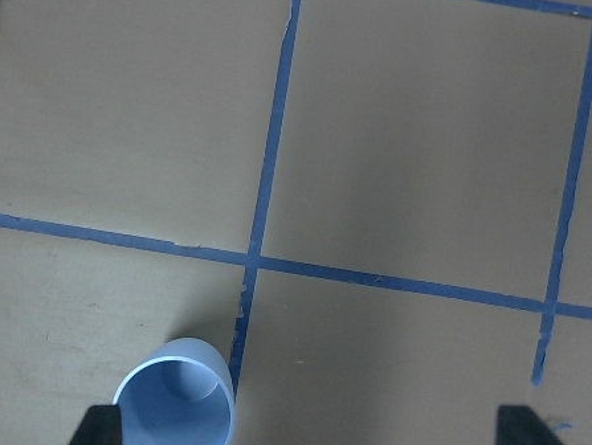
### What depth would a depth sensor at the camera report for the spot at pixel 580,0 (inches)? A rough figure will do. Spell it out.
twenty inches

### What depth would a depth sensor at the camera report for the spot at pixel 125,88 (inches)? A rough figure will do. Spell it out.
nineteen inches

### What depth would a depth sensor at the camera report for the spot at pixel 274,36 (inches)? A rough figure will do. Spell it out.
nineteen inches

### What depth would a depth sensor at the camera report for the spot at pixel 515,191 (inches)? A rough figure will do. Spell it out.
twenty inches

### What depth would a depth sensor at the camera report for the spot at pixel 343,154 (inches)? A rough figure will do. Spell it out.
nineteen inches

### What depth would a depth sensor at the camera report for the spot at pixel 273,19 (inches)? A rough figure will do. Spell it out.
nineteen inches

